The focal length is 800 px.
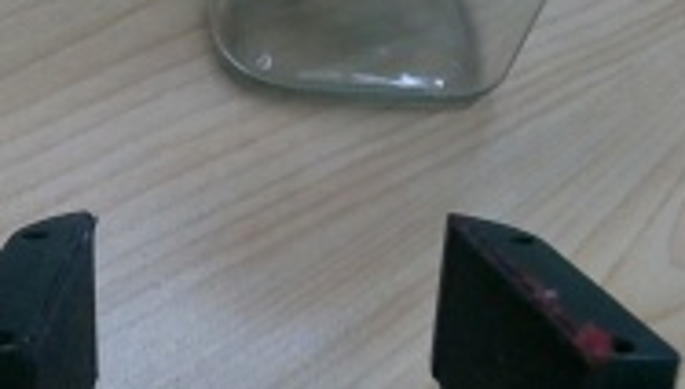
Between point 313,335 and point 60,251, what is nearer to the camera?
point 60,251

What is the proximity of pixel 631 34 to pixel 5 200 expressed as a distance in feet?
0.57

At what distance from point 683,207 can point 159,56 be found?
0.12 metres

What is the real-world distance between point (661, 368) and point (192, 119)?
123mm

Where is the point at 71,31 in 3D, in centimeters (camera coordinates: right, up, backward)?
(-6.6, 4.0, -18.6)

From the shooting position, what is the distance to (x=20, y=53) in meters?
0.18

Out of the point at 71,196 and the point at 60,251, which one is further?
the point at 71,196

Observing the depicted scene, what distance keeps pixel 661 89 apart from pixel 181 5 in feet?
0.41

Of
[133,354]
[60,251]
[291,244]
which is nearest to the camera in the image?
[60,251]

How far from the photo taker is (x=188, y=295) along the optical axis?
0.480 ft

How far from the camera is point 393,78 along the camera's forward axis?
19.9cm

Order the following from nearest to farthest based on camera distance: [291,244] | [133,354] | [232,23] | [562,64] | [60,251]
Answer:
[60,251], [133,354], [291,244], [232,23], [562,64]

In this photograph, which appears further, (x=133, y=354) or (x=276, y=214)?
(x=276, y=214)

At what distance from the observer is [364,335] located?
150mm

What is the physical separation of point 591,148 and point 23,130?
0.13m

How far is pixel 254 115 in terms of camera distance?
7.15 inches

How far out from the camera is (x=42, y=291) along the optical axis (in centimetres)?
7.4

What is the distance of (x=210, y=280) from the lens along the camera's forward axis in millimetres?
149

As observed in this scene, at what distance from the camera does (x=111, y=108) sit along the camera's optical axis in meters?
0.17

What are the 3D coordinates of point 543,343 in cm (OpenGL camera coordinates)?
(1.9, -1.4, -8.1)

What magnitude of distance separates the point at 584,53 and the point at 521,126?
0.04m

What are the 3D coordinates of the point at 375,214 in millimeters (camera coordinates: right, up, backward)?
(6, -4, -171)

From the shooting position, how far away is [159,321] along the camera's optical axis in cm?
14.1
